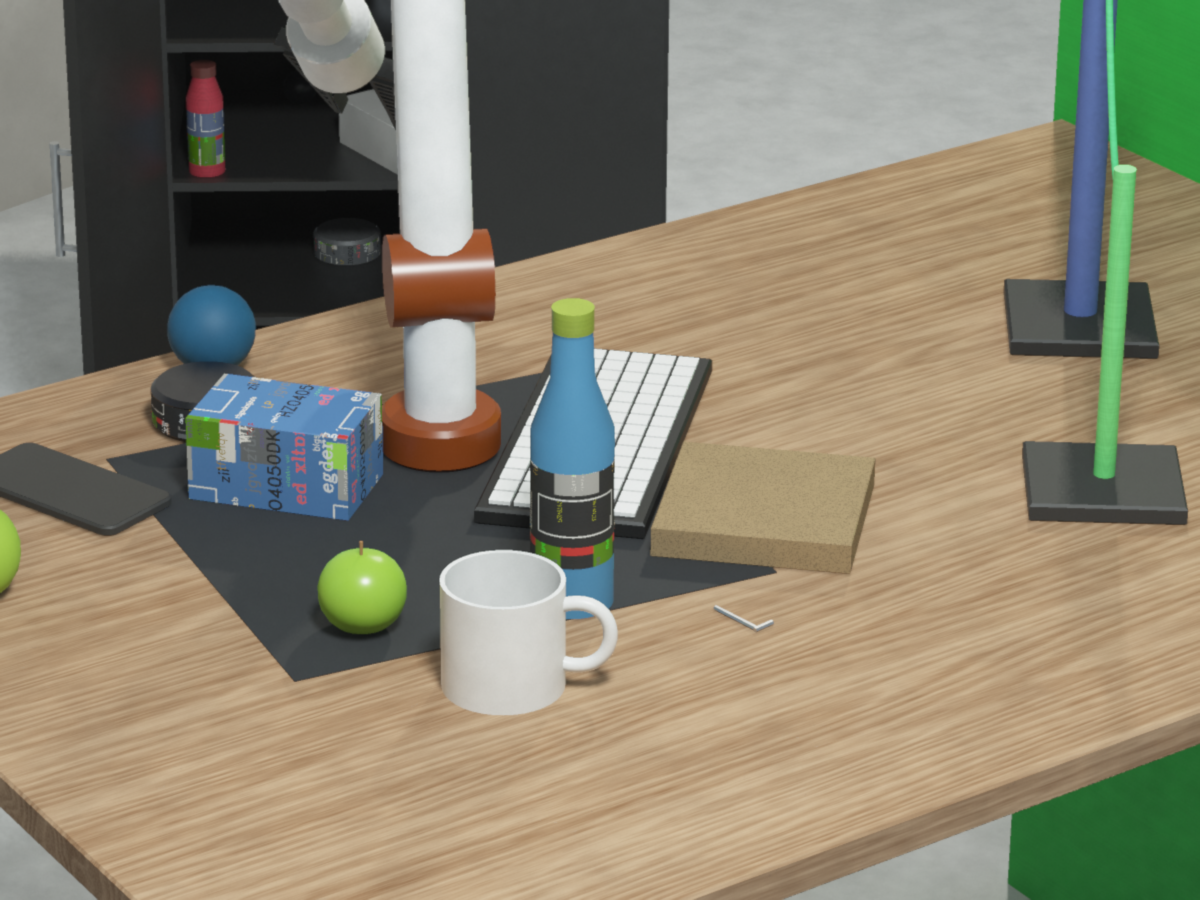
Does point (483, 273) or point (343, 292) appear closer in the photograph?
point (483, 273)

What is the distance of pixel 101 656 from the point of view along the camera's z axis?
281.8cm

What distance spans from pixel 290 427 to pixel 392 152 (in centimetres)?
192.9

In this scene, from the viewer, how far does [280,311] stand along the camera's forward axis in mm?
4964

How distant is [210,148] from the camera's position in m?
4.867

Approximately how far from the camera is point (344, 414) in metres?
3.012

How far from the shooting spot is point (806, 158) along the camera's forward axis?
594.0 cm

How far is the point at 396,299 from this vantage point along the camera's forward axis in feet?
9.902

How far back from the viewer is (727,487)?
3007mm

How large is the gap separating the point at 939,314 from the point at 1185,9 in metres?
0.429

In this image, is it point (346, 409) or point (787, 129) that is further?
point (787, 129)

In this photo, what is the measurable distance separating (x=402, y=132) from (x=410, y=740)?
526mm

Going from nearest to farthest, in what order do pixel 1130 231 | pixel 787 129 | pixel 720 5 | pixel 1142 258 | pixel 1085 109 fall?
1. pixel 1130 231
2. pixel 1085 109
3. pixel 1142 258
4. pixel 787 129
5. pixel 720 5

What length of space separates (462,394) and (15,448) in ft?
1.143

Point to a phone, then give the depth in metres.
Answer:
[76,490], 3.031 metres

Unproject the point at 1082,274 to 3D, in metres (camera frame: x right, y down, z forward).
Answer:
(0.397, -0.144, 3.301)

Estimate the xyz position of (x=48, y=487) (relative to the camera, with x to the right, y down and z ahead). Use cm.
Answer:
(-41.7, 2.8, 303.5)

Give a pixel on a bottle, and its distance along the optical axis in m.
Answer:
[574, 462], 2.815 m

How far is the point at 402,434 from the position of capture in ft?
10.078
